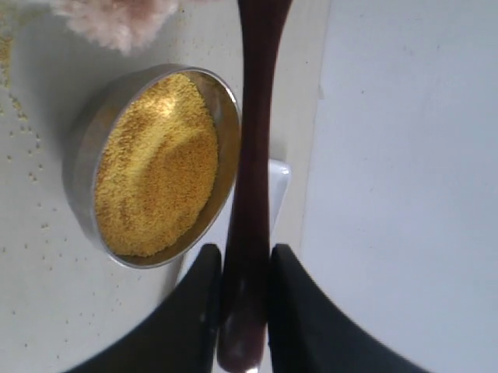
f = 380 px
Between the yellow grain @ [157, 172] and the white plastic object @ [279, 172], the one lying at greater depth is the white plastic object.
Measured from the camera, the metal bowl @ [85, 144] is 20.8 cm away.
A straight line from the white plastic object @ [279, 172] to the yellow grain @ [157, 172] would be 27.3 cm long.
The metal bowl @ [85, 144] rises 6.2 cm from the table.
